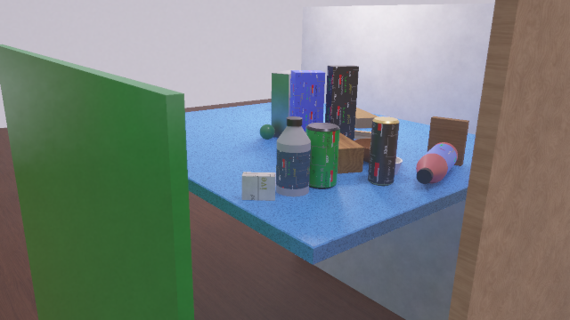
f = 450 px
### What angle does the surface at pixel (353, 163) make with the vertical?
0°

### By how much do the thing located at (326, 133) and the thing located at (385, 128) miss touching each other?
0.07 metres

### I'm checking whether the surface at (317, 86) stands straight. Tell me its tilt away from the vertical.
0°

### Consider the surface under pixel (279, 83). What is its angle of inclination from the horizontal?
90°

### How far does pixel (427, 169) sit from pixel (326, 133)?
0.21 metres

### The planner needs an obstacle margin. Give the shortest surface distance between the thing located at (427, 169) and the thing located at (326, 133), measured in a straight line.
0.15 metres

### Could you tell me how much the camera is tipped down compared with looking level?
17°

